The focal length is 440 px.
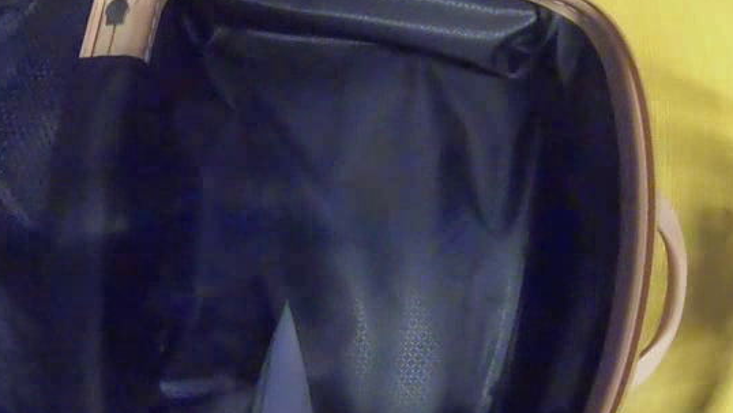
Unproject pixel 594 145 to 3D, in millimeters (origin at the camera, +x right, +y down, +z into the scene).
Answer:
(121, -37, 204)

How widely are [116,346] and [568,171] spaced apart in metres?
0.231

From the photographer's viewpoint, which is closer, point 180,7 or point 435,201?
point 180,7

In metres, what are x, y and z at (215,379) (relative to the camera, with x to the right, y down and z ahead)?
(-0.066, 0.090, 0.176)

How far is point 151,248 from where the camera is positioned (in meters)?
0.159

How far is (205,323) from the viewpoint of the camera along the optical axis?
18.1cm

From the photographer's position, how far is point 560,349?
0.198 metres

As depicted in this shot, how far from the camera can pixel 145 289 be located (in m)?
0.155

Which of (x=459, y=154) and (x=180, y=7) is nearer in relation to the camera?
(x=180, y=7)

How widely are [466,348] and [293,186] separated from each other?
5.16 inches

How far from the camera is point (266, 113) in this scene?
0.202 metres

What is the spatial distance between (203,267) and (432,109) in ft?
0.474

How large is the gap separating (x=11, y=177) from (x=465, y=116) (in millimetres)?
224

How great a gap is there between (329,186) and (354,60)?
0.246 feet

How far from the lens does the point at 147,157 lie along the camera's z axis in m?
0.156

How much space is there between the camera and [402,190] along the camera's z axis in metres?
0.214

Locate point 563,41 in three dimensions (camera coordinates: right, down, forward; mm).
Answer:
(112, -100, 205)

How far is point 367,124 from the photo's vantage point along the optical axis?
21.1 cm

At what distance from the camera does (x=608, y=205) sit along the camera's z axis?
0.640 ft

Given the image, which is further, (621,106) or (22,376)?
(621,106)

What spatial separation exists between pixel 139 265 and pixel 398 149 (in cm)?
13.5
